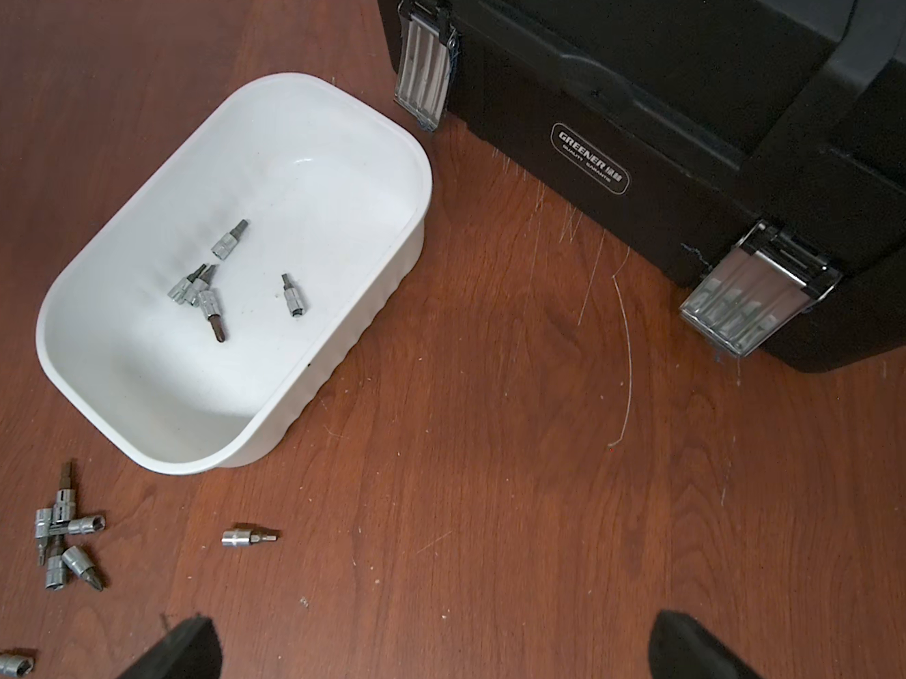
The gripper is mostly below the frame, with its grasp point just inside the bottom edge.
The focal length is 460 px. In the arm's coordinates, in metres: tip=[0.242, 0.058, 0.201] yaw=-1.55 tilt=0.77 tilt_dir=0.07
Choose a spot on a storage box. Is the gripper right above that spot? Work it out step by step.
Storage box: pixel (46, 322)
Where the gripper would land: (456, 578)
Error right in the image: about -0.245 m
Error up in the image: about 0.135 m
Image right, in the arm's axes = (cos(yaw), sin(yaw)) = (cos(-1.55), sin(-1.55)) = (0.021, -1.000)
Image up, in the arm's axes = (-sin(yaw), cos(yaw)) = (1.000, 0.021)
Move = error right * image right + error up * image up = -0.245 * (0.021, -1.000) + 0.135 * (1.000, 0.021) = (0.130, 0.248) m
New position = tip + move = (0.242, 0.058) + (0.130, 0.248) = (0.372, 0.306) m
Length of the move = sqrt(0.130^2 + 0.248^2) = 0.280 m
Lined up (within 0.02 m)? 0.280 >= 0.02, so no
